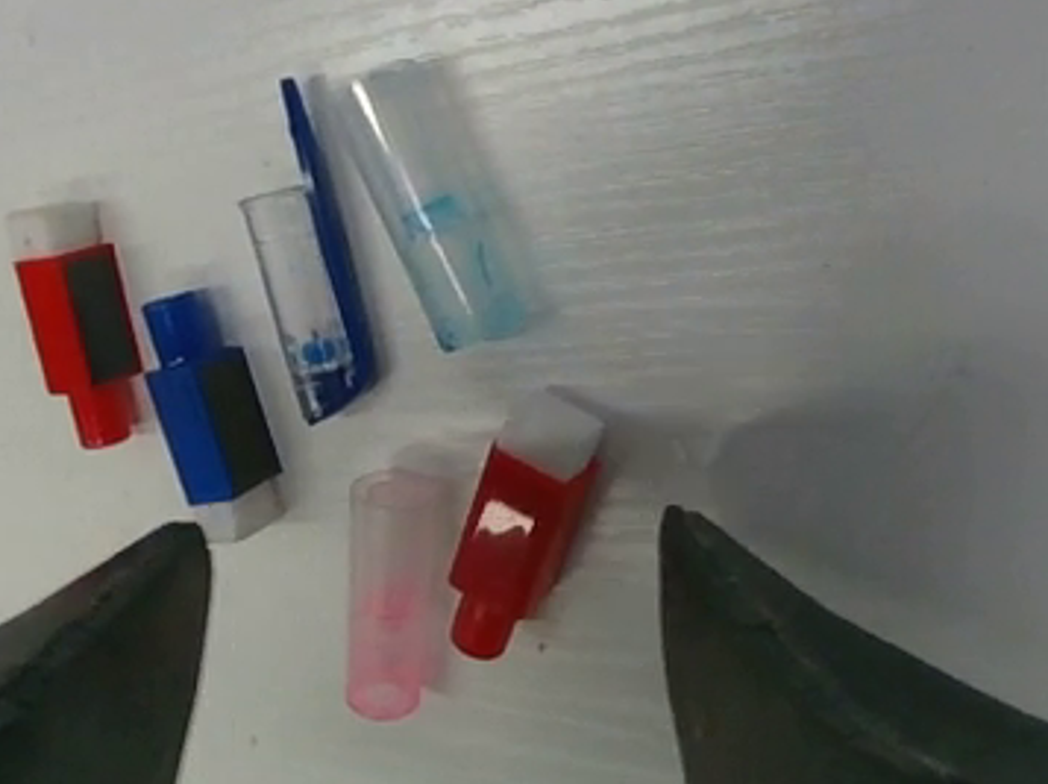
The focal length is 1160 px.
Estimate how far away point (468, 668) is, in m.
0.181
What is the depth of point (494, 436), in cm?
16.7
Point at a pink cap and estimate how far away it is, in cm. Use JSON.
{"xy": [397, 509], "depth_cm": 17.0}
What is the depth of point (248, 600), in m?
0.201
